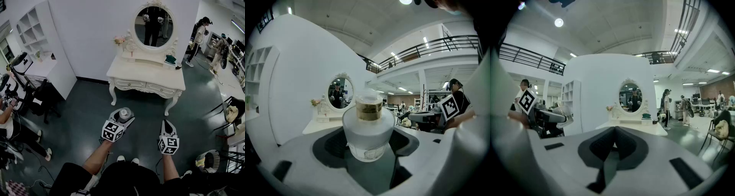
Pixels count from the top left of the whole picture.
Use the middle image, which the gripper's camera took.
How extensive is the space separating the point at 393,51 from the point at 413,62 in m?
2.477

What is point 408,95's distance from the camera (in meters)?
6.106

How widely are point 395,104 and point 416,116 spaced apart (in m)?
7.380

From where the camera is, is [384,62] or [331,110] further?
[384,62]

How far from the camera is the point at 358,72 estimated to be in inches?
47.00

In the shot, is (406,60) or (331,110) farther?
(406,60)

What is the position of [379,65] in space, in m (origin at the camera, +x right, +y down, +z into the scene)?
(0.884, -2.388, 3.863)

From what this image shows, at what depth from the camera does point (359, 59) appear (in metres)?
1.222

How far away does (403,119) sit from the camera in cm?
170.6

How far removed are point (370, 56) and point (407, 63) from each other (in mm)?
3292

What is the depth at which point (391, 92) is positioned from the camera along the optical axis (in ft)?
21.208

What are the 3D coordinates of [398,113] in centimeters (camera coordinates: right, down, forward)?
(341.3, 167.8, 577.5)

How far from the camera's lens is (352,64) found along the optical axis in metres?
1.110

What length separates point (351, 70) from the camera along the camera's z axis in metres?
1.092

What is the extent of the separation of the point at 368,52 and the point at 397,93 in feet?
17.934

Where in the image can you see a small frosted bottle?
(368, 130)

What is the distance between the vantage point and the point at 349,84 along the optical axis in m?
1.099

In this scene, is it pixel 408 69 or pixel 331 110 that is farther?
pixel 408 69
